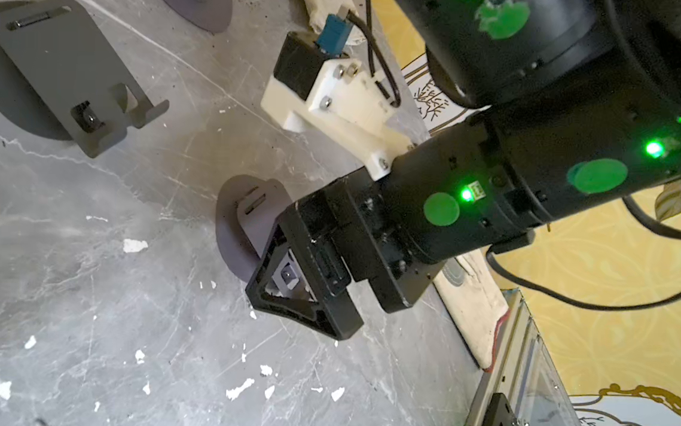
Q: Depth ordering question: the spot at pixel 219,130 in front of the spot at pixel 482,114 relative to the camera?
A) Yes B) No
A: B
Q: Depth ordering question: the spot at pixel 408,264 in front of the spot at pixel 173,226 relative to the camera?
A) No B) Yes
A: B
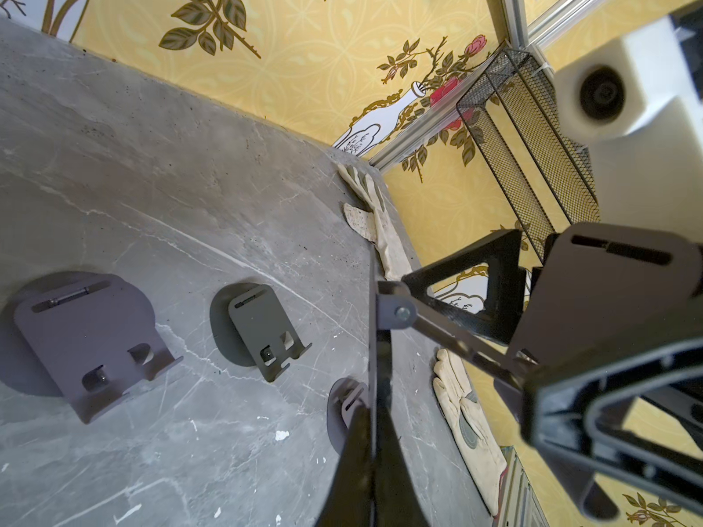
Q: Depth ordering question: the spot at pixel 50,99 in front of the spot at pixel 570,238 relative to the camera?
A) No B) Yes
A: A
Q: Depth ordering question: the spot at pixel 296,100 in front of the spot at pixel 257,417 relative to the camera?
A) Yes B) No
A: B
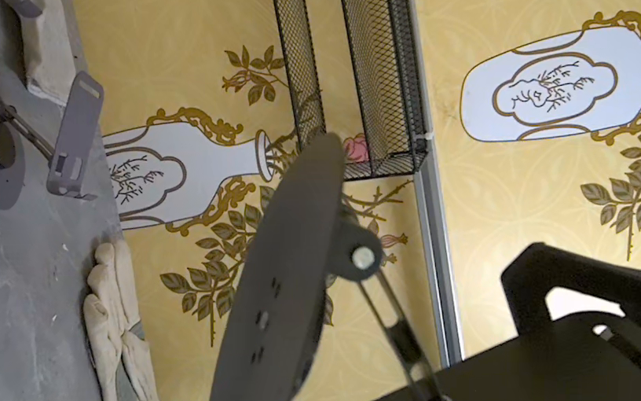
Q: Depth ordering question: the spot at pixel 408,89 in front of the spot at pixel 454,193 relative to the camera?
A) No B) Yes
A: B
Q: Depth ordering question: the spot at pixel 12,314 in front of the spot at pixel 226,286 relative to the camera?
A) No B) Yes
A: B
